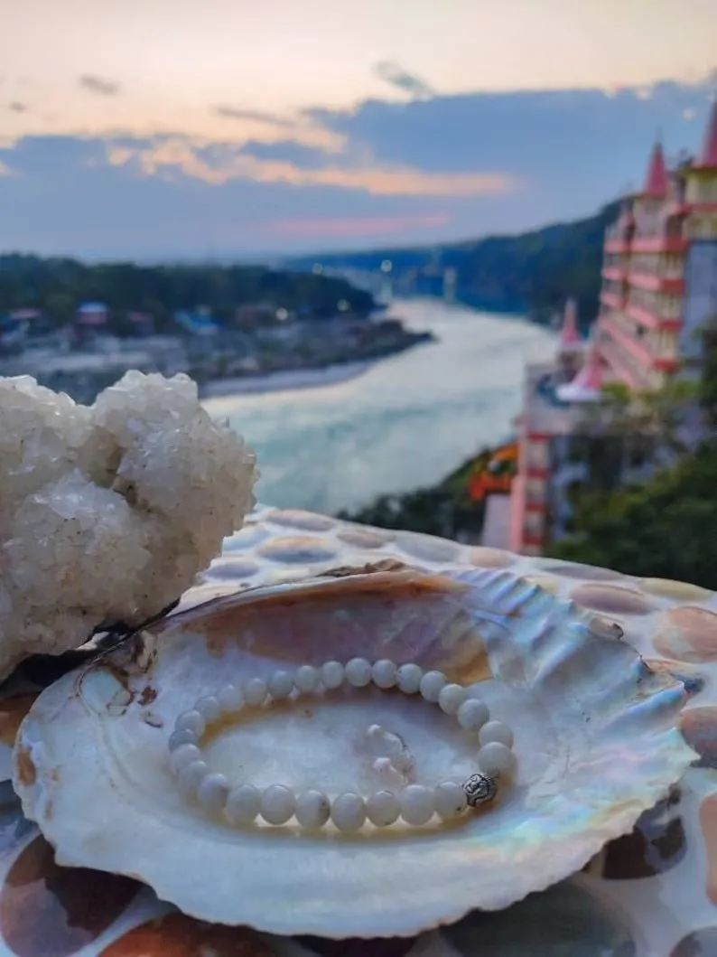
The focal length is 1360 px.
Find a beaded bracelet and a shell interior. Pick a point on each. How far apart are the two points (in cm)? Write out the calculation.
Beaded bracelet: at (349, 801), depth ≈ 27.0 cm
Shell interior: at (321, 738), depth ≈ 28.9 cm
Offset in the image plane ≈ 1.1 cm
Depth offset = 28.9 - 27.0 = 1.9 cm
Distance = sqrt(offset in the image plane^2 + depth offset^2) = sqrt(1.1^2 + 1.9^2) = 2.2 cm
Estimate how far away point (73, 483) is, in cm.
30.2
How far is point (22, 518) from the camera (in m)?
0.297
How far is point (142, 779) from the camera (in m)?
0.277
